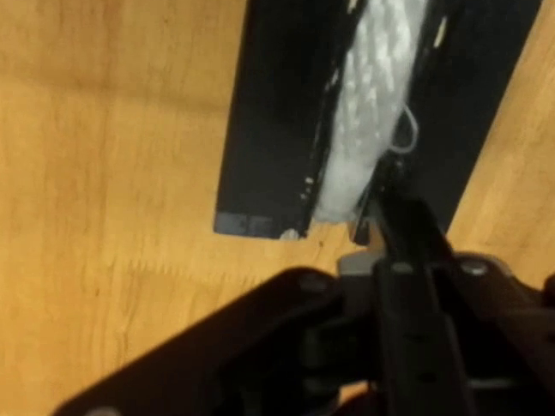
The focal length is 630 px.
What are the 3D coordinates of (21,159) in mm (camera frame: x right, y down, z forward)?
(-94, -18, 231)

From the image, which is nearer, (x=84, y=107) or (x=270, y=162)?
(x=270, y=162)

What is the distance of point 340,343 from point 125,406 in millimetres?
48

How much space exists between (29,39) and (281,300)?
14.1 cm

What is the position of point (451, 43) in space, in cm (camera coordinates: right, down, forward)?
(4.2, -3.9, 14.8)

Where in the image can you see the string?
(381, 51)

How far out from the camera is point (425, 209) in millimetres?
158

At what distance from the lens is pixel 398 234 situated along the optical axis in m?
0.14

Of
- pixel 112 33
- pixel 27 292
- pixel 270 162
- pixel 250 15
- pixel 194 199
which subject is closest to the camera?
pixel 250 15

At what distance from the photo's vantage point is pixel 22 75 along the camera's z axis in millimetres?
212

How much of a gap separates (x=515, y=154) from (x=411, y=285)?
13.7cm

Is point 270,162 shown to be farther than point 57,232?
No

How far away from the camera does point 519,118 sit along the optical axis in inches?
8.91

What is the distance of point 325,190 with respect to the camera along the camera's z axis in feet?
0.56

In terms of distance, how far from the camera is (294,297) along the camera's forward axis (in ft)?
0.38

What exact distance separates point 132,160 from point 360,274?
4.93 inches

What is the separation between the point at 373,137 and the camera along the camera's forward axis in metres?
0.16

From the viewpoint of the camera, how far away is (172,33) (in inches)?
8.04
